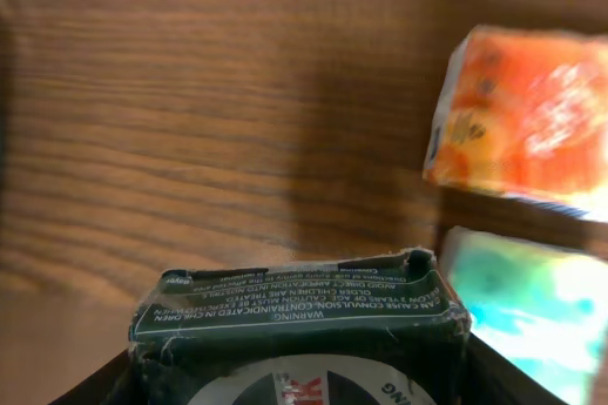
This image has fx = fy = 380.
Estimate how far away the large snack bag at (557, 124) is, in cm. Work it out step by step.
Physical size ≈ 5.5 cm
Endpoints: (544, 205), (572, 36)
Size in the image = √((572 − 544)² + (205 − 36)²) = 171 px
Depth = focal length × physical size ÷ size in the image = 380 × 5.5 ÷ 171 = 12.2 cm
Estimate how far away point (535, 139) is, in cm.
12.4
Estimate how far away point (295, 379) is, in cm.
6.8
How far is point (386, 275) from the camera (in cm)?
7.8
